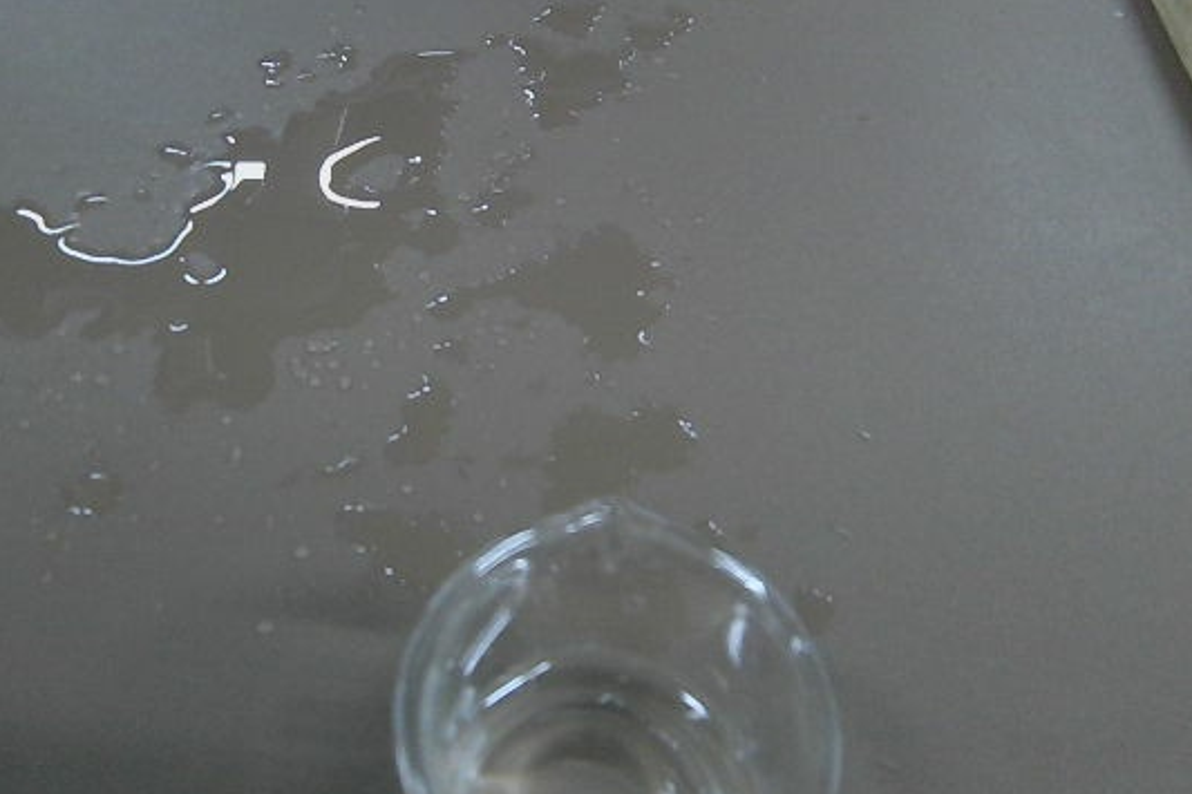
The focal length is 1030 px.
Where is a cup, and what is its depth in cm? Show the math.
Pixel: (607, 678)
Edge pixels: (401, 667), (824, 667)
Apparent span = 824 - 401 = 423 px
True span ~ 7.5 cm
Distance = focal length * true span / apparent span = 1030 * 7.5 / 423 = 18.3 cm
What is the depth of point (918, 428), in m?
0.22
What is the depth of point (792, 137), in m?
0.29
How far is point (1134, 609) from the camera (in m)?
0.19
